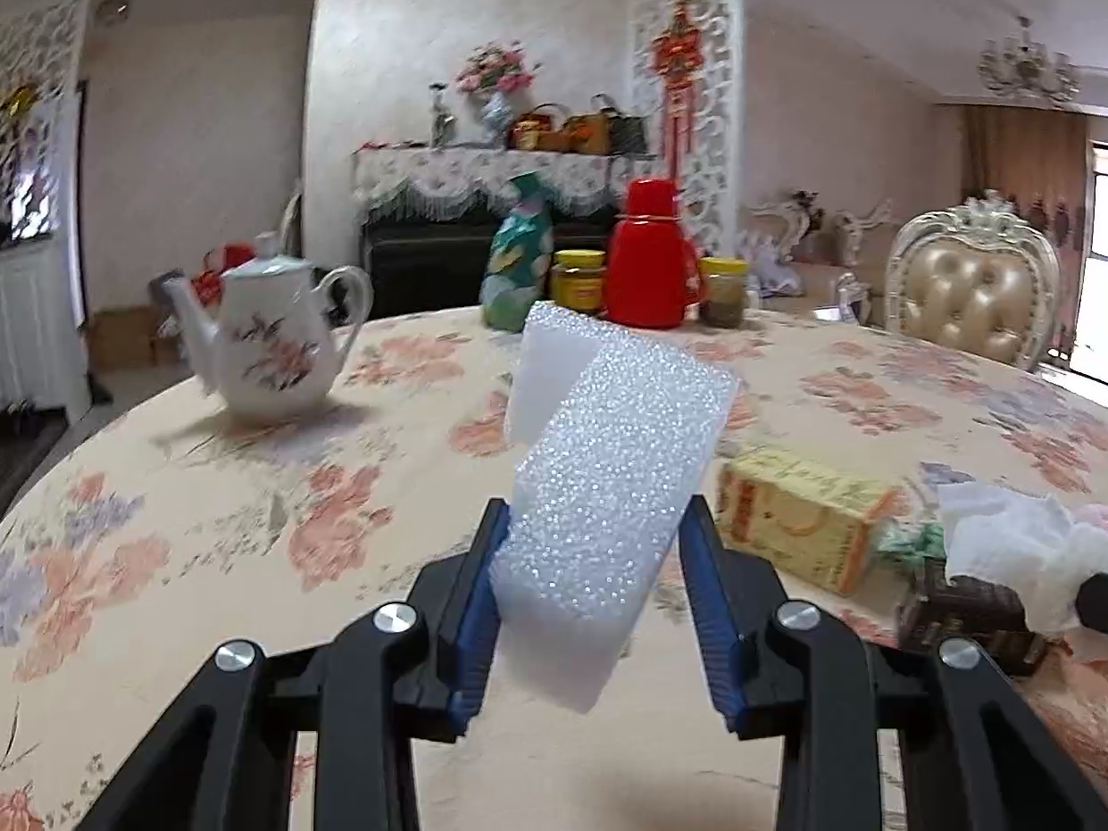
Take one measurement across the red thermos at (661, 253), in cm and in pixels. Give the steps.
Actual span ≈ 13.7 cm
Opposite edges: (608, 250), (693, 256)
Span in the image = sqrt((693 - 608)^2 + (256 - 250)^2) = 85 px
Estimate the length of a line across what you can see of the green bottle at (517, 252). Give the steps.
Actual span ≈ 9.4 cm
Opposite edges: (490, 246), (550, 260)
Span in the image = sqrt((550 - 490)^2 + (260 - 246)^2) = 62 px
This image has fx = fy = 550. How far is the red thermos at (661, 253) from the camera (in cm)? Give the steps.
Distance from the camera = focal length * actual span / span in the image = 550 * 13.7 / 85 = 88.6 cm
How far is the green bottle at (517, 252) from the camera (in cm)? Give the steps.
Distance from the camera = focal length * actual span / span in the image = 550 * 9.4 / 62 = 83.4 cm
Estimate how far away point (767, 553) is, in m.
0.304
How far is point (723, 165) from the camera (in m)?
2.425
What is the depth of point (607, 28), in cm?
278.0
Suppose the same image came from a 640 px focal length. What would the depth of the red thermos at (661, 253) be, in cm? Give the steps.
Distance from the camera = focal length * actual span / span in the image = 640 * 13.7 / 85 = 103.2 cm
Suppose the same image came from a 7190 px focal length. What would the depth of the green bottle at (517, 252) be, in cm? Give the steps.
Distance from the camera = focal length * actual span / span in the image = 7190 * 9.4 / 62 = 1090.1 cm
